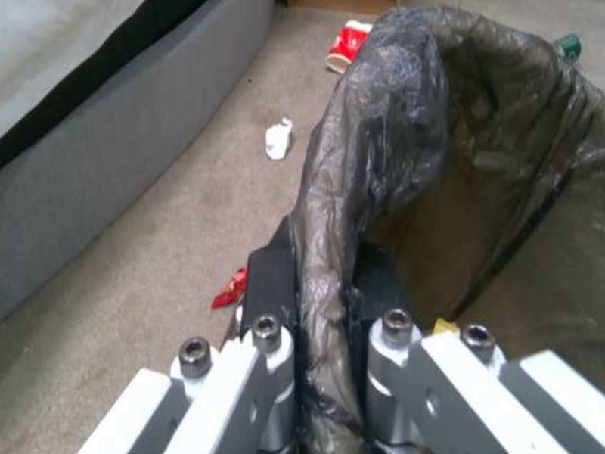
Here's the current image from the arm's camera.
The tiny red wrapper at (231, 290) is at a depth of 58.4 centimetres.
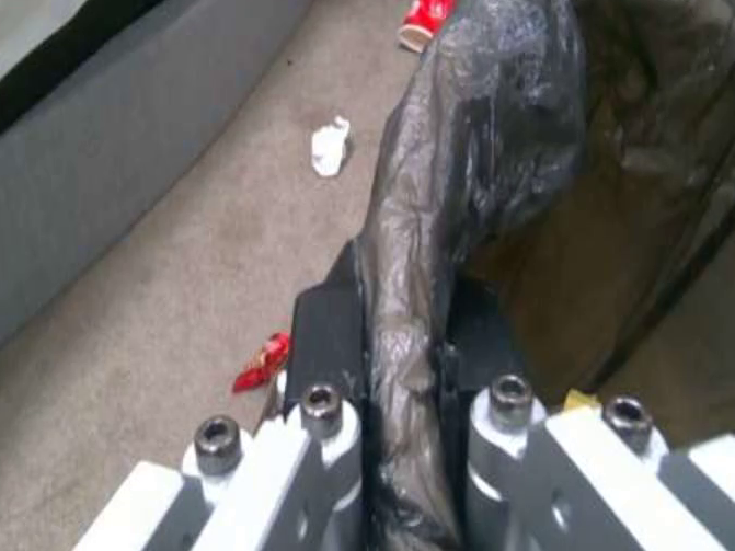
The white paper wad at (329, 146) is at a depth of 78.4 centimetres.
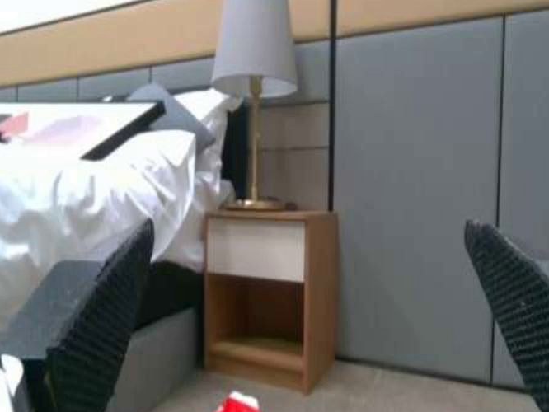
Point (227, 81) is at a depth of 138.7 centimetres.
